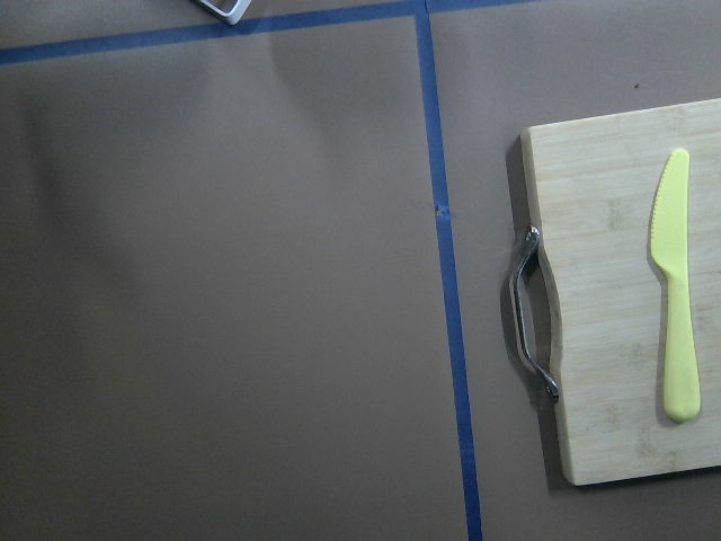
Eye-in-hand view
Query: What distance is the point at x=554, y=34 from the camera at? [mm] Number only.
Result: 345
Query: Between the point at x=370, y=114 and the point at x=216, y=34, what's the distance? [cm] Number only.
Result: 11.4
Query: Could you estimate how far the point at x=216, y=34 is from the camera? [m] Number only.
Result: 0.346
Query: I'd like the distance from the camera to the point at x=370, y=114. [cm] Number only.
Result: 34.8
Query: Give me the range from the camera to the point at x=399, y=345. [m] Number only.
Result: 0.355
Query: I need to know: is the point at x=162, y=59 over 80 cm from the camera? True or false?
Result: False.
